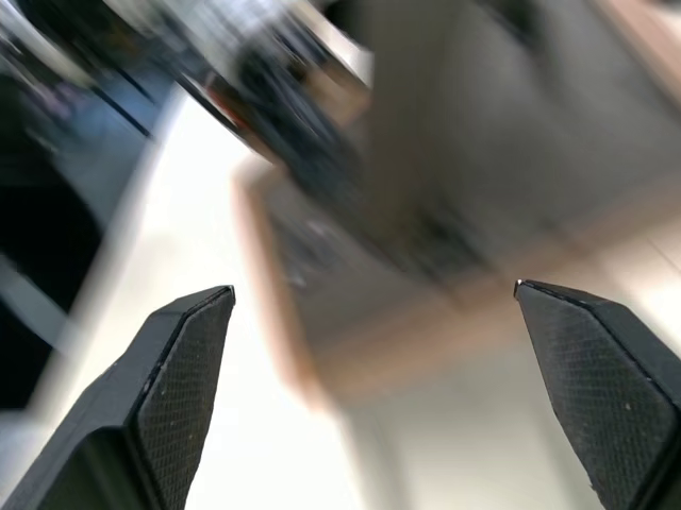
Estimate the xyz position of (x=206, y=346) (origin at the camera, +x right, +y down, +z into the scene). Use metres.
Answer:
(-0.025, 0.018, 0.083)

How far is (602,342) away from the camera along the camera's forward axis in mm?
70

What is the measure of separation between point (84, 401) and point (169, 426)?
1.3 centimetres

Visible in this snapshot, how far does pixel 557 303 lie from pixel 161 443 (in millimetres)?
78

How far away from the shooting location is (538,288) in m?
0.10

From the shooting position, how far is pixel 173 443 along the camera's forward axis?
2.64 inches

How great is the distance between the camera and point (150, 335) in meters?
0.07

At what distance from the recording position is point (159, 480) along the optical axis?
0.06 metres

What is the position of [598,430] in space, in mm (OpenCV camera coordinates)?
(46, 31, 73)

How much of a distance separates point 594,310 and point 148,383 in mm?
76

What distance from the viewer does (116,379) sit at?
0.06m

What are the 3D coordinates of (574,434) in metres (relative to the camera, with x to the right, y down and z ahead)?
(0.046, 0.035, 0.080)

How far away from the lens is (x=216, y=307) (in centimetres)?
8.9

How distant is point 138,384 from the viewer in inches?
2.42

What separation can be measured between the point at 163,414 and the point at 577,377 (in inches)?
2.91

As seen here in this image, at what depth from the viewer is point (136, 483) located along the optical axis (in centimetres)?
6.1
